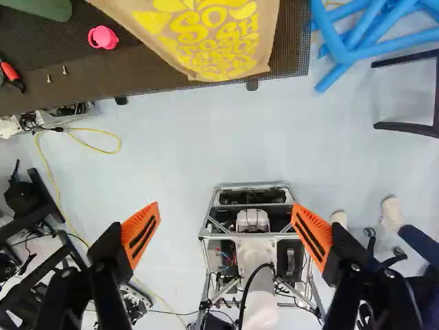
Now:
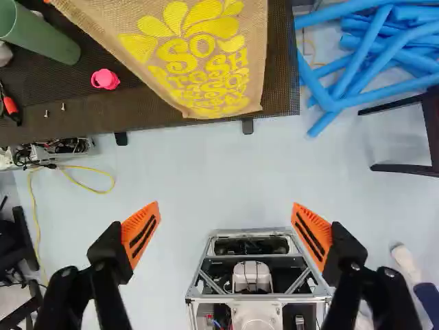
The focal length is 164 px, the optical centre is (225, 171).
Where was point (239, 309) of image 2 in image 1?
[241, 243]
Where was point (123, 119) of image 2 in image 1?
[126, 81]
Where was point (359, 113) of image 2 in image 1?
[372, 66]
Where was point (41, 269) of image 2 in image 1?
[67, 222]
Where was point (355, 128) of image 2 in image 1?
[366, 83]
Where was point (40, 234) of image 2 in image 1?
[60, 192]
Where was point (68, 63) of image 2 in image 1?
[60, 20]
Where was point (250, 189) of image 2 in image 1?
[252, 148]
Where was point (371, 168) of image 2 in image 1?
[375, 125]
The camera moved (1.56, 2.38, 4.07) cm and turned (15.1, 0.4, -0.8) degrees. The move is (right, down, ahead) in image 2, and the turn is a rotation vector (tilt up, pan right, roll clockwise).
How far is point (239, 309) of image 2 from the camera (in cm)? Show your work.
In image 1: (241, 243)
Lens distortion: small
Corrected for the turn = (241, 243) rotated by (-15.1, -0.4, 0.8) degrees = (241, 303)
Shift in y = 303 − 309 = -6 px, too small to triangulate
Depth ≈ 58.5 cm
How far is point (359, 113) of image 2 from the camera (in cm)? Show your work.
In image 1: (372, 66)
Lens distortion: too large to triangulate
Depth ≈ 99.1 cm
